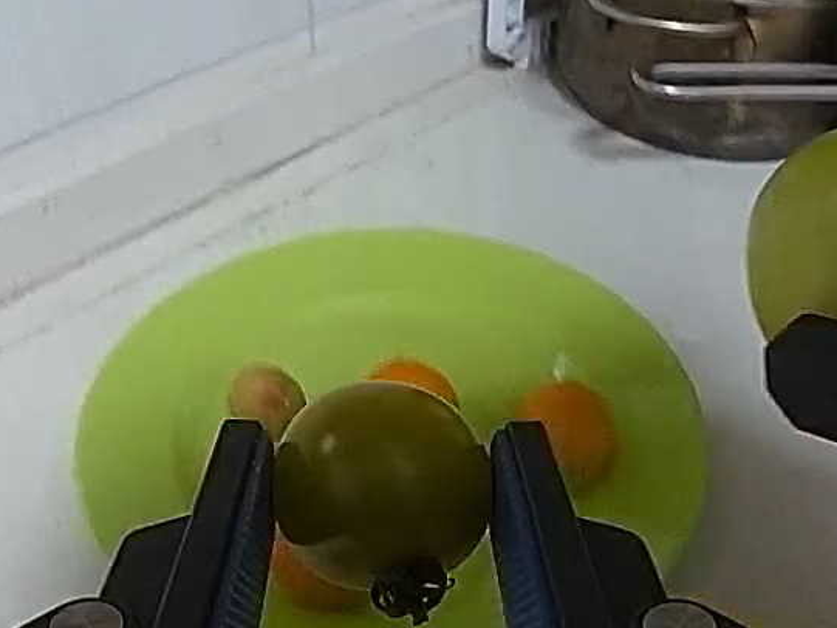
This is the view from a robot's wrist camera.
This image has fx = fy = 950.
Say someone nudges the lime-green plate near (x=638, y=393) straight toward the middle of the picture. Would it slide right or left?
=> left
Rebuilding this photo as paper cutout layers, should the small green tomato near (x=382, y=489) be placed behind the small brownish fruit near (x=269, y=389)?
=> no
